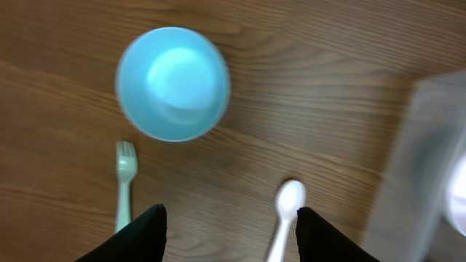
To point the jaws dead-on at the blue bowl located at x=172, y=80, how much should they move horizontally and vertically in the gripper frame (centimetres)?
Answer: Left by 7.7cm / up by 0.0cm.
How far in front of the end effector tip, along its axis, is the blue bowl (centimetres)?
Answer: Around 22.3cm.
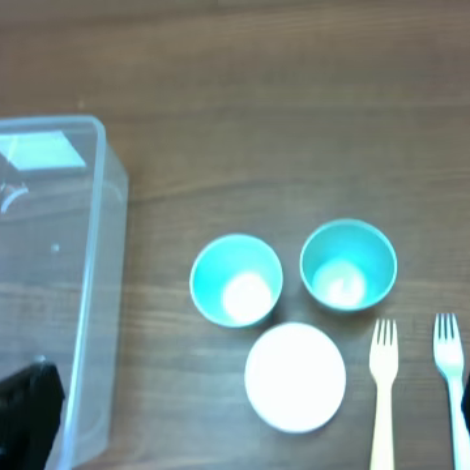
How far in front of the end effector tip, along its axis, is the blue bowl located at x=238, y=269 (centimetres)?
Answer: Around 29.5cm.
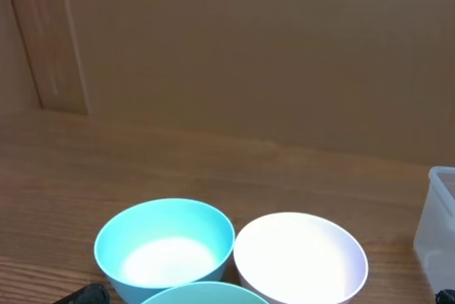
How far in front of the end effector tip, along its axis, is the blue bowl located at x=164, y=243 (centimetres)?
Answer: Around 21.3cm.
